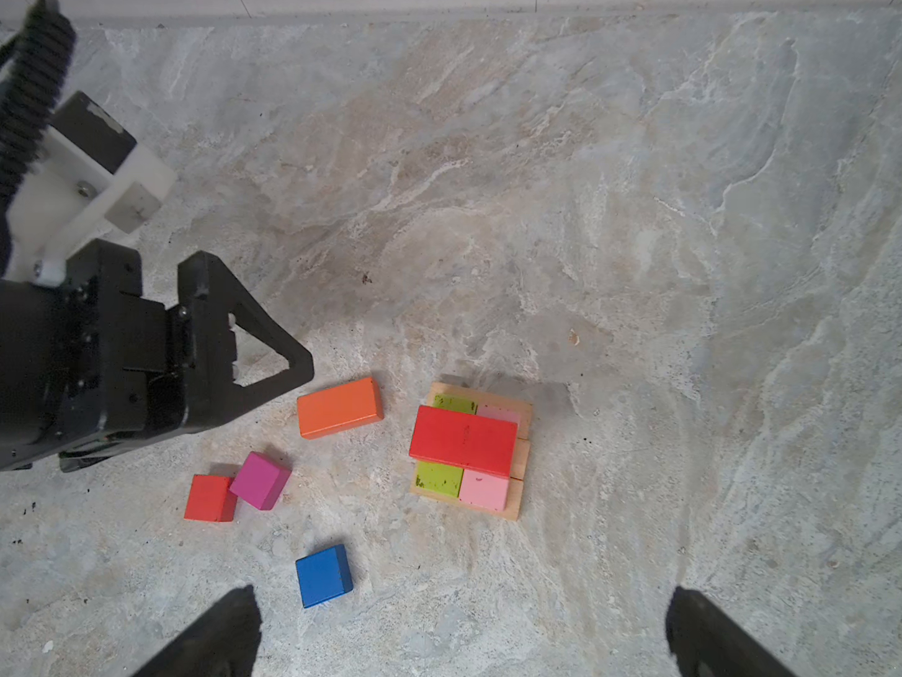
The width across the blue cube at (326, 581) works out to 3.4 cm.
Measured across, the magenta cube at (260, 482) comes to 3.4 cm.
